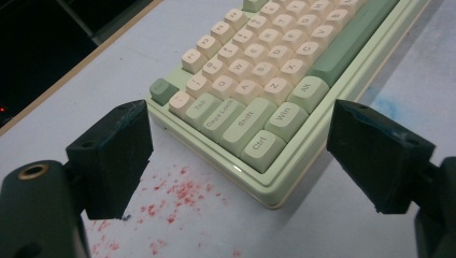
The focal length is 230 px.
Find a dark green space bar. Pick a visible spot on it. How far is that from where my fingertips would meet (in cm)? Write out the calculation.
Where the fingertips would meet: pixel (238, 119), depth ≈ 10.8 cm
Dark green space bar: pixel (335, 60), depth ≈ 14.8 cm
Forward = object depth − fingertip depth = 14.8 − 10.8 = 4.0 cm
Right of the fingertips ≈ 6.3 cm
Down from the fingertips ≈ -3.9 cm
Straight-line distance = √(forward² + right² + down²) = √(4.0² + 6.3² + (-3.9)²) = 8.4 cm
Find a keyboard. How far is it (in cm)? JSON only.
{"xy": [290, 56], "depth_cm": 16.9}
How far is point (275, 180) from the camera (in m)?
0.127
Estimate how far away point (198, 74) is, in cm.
18.2
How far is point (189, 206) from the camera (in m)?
0.159
